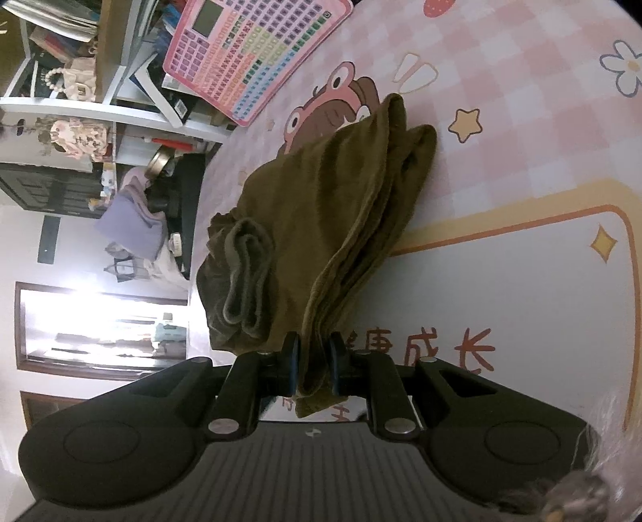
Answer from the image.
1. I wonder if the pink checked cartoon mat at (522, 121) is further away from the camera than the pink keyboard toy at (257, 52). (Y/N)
N
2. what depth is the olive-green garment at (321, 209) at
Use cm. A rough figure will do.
The olive-green garment at (321, 209) lies at roughly 23cm from the camera.
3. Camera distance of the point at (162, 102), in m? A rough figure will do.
Relative to the camera, the point at (162, 102) sits at a depth of 0.48m.
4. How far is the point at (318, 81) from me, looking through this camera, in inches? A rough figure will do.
The distance from the camera to the point at (318, 81) is 12in.
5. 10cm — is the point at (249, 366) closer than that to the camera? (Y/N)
Y
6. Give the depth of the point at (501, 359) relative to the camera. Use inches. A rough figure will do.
Relative to the camera, the point at (501, 359) sits at a depth of 5in.
